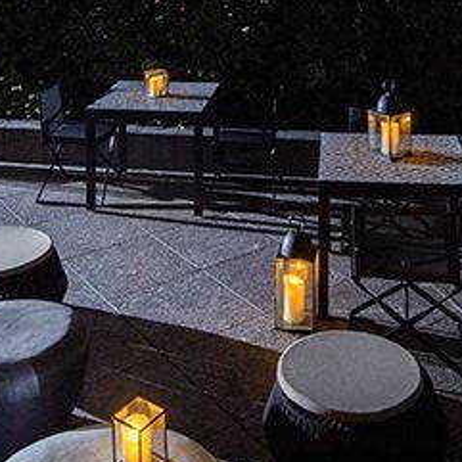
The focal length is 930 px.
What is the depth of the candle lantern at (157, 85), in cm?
722.7
